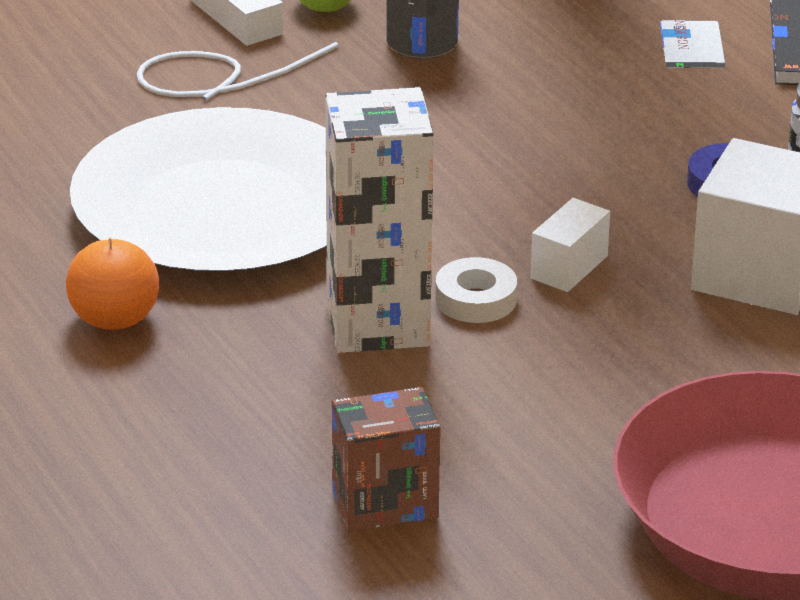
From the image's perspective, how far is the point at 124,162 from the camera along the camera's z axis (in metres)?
2.600

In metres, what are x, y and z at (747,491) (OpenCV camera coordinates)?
(0.257, 0.142, 2.248)

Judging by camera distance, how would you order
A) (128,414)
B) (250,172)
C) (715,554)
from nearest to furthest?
(715,554) → (128,414) → (250,172)

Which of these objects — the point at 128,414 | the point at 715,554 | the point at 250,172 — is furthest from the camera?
the point at 250,172

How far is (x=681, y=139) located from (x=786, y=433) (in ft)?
1.433

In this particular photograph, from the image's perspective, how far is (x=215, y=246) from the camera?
2512 mm

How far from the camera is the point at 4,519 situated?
2.221m

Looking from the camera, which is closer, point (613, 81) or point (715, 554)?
point (715, 554)

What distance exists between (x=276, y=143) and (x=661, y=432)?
1.718ft

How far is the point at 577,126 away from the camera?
2.681m

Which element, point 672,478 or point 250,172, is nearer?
point 672,478

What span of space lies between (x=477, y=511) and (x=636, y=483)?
118mm

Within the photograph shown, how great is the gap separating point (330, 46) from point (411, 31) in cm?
8.0

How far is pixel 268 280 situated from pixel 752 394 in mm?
423

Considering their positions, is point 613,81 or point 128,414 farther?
point 613,81

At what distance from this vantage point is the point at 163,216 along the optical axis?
8.363 feet

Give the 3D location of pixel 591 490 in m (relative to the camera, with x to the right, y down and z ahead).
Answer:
(0.142, 0.141, 2.255)

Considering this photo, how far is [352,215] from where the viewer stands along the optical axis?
232.3 centimetres

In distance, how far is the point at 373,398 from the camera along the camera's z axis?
2.204 metres

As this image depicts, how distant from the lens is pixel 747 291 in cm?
244.9

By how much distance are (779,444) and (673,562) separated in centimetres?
16.7

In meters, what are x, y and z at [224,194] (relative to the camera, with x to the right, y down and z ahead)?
(-0.149, -0.089, 2.578)

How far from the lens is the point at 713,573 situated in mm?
2140
